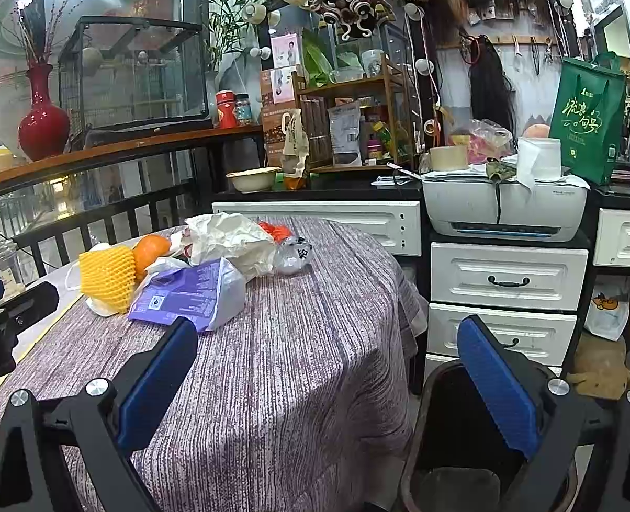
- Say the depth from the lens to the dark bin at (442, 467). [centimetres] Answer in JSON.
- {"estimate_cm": 51.9}
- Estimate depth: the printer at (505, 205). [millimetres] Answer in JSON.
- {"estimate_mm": 624}
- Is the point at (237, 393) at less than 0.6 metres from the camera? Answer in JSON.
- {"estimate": true}
